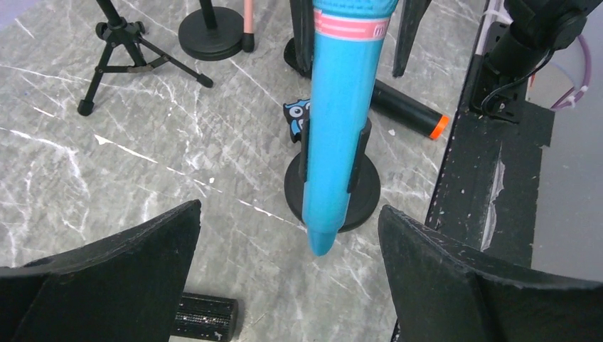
In which lateral direction, left or right, does the microphone at (350, 21) sit relative to the gripper?
right
From the tips of the fingers, how far forward along the approach axis is the microphone at (350, 21)? Report lengths in cm. Number only.
5.9
